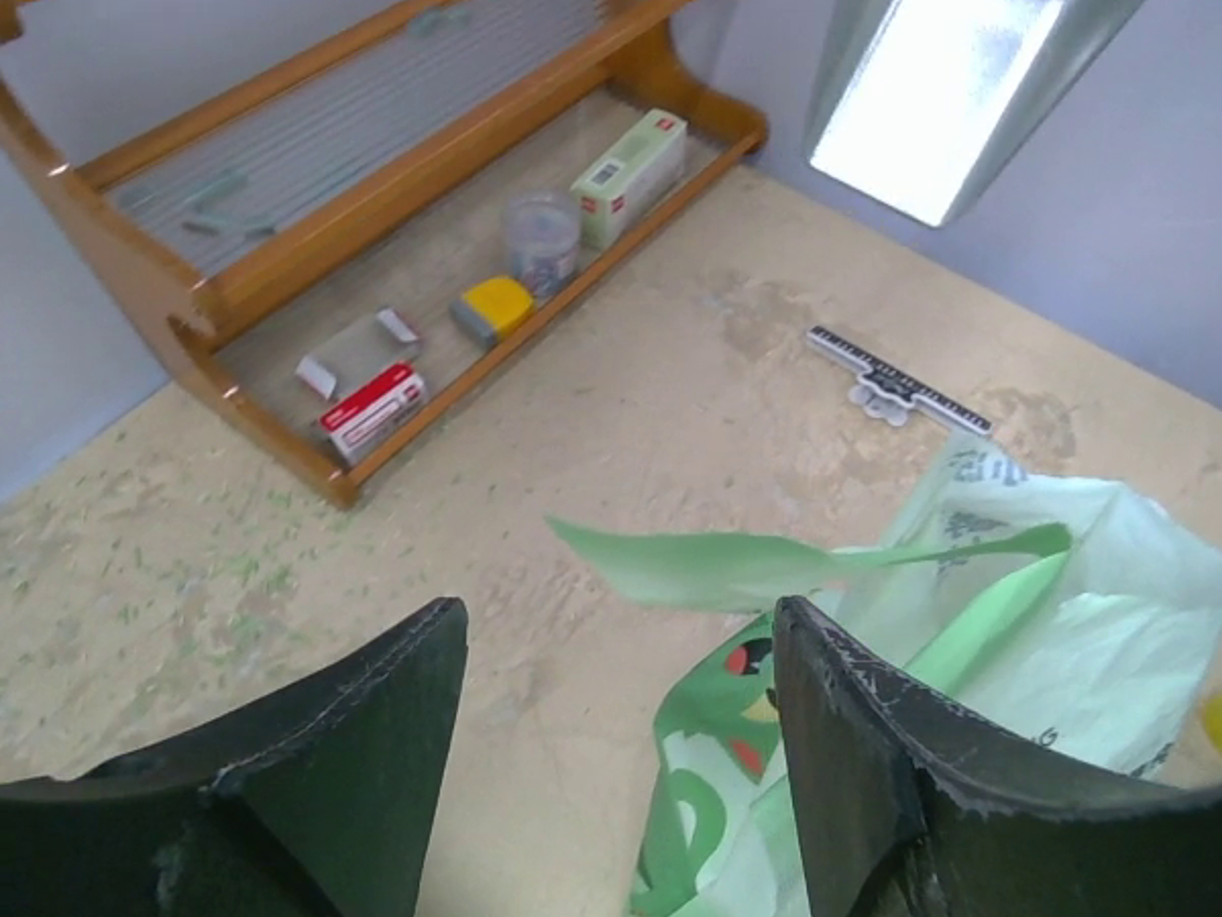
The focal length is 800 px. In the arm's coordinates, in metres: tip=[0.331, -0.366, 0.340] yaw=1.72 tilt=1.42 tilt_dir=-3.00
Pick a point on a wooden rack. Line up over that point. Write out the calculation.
Wooden rack: at (192, 296)
Going straight down, the gripper lands at: (631, 867)
Offset right in the image ≈ -0.216 m
Offset up in the image ≈ 0.228 m
Image right, in the arm's axes = (cos(yaw), sin(yaw)) = (cos(1.72), sin(1.72)) = (-0.149, 0.989)
Image up, in the arm's axes = (-sin(yaw), cos(yaw)) = (-0.989, -0.149)
Move = offset right × image right + offset up × image up = -0.216 × (-0.149, 0.989) + 0.228 × (-0.989, -0.149) = (-0.193, -0.248) m
New position = tip + move = (0.331, -0.366) + (-0.193, -0.248) = (0.138, -0.614) m
Length of the move = √((-0.193)² + (-0.248)²) = 0.314 m
Lined up to begin with (within 0.02 m)? 0.314 ≥ 0.02, so no
